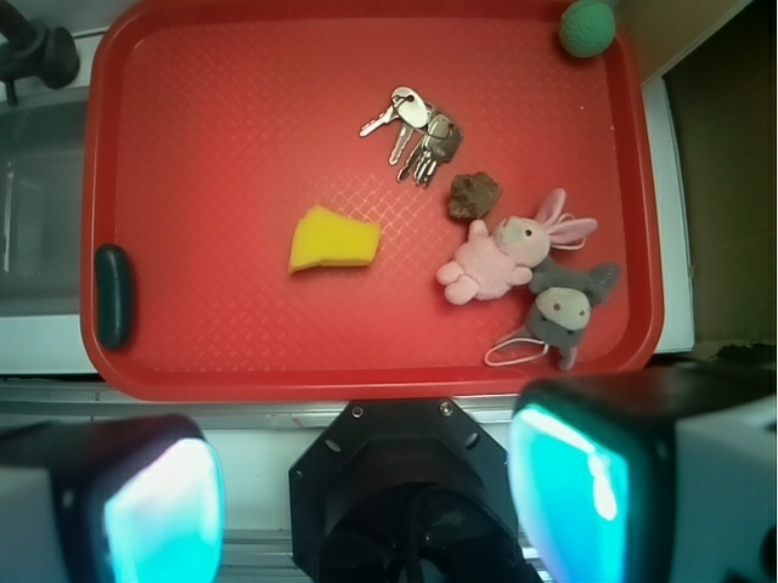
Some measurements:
The actual length of the sponge @ 333,239 is close to 0.06 m.
Edge to edge, the sponge @ 333,239 spans 0.04 m.
The distance between the camera and the sponge @ 333,239 comes out to 0.27 m.
